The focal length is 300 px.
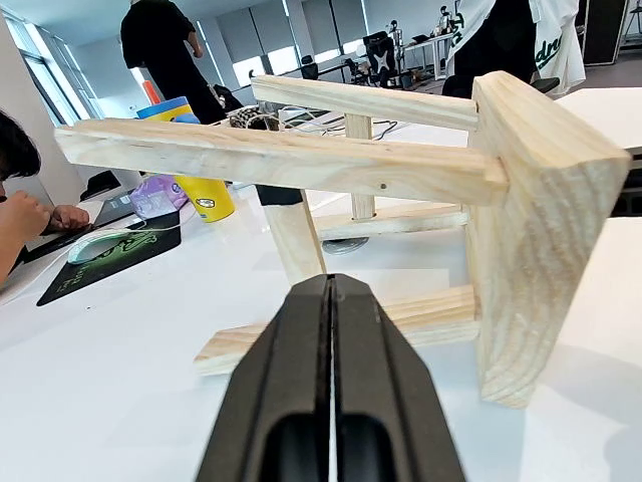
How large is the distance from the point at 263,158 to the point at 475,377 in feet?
0.593

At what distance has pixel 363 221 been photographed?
13.03 inches

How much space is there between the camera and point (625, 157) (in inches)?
3.28

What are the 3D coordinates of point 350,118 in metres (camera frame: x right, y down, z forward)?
(0.019, -0.121, 0.257)

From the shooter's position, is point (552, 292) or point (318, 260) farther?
point (318, 260)

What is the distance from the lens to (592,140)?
0.315 ft

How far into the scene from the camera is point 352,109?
9.74 inches

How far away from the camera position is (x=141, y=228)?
2.225ft

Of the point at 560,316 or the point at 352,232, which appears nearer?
the point at 560,316

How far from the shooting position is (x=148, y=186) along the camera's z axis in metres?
0.705

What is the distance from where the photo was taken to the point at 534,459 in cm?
15.2

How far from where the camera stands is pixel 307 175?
0.129m

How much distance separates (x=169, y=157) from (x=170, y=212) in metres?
0.666

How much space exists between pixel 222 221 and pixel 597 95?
72.9 centimetres

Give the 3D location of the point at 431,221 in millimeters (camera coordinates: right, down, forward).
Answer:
(106, -42, 308)

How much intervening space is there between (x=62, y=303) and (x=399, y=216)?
20.63 inches

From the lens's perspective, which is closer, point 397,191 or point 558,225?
point 558,225

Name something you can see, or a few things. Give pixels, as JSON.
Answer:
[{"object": "lowest leg", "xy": [401, 321]}]
